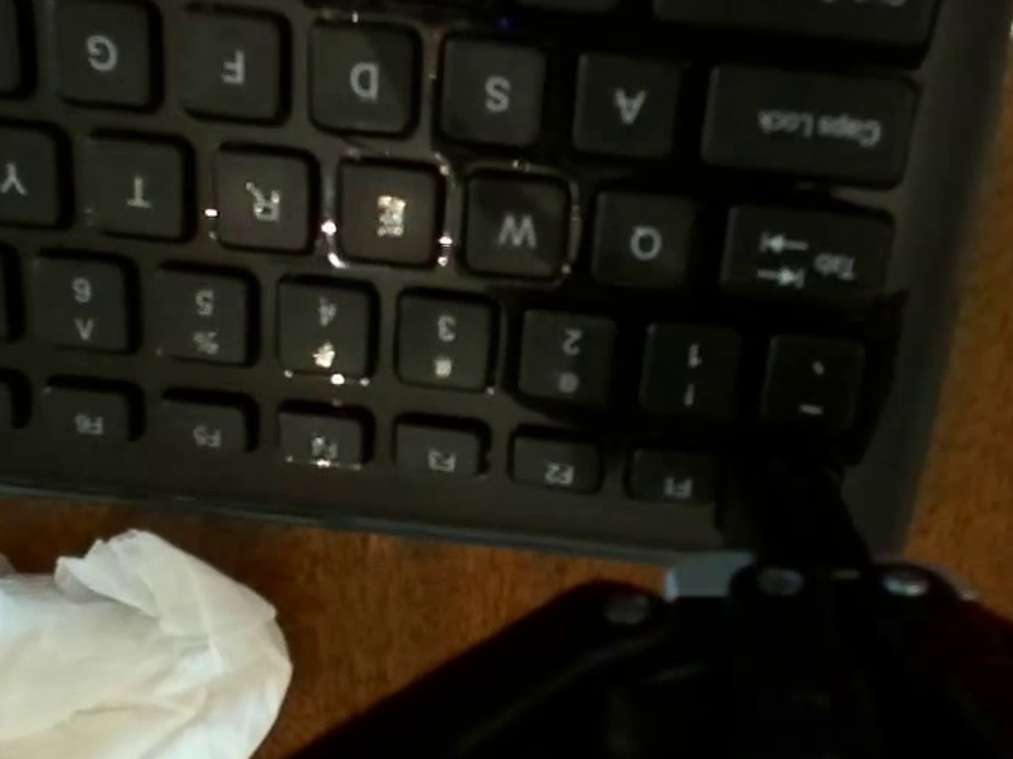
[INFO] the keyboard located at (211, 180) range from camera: 163 millimetres
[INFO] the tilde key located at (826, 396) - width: 14 millimetres
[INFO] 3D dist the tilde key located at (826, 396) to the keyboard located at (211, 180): 98 millimetres
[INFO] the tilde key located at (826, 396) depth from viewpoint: 168 millimetres
